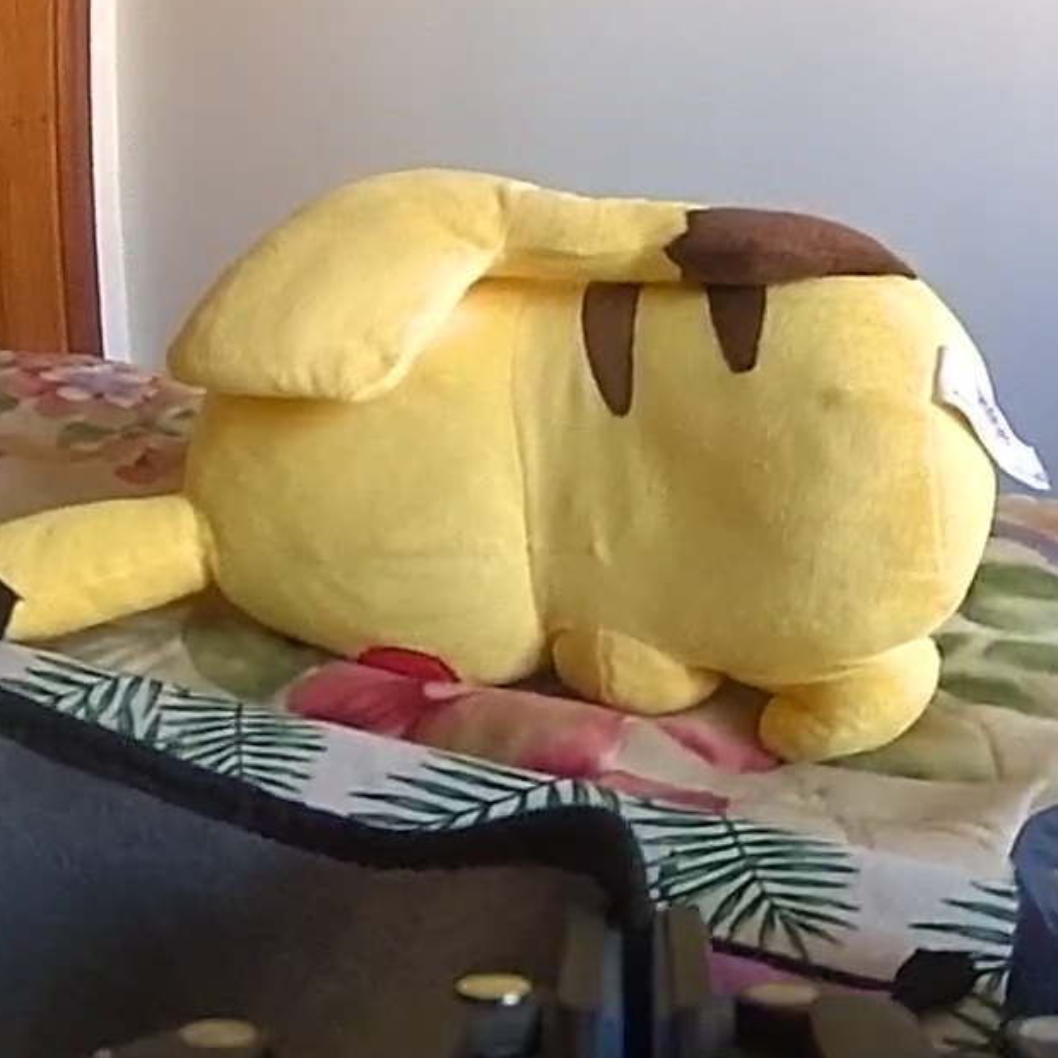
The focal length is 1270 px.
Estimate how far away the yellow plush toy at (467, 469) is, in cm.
57.1
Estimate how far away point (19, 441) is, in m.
0.79
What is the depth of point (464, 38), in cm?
151.9
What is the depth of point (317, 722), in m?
0.52
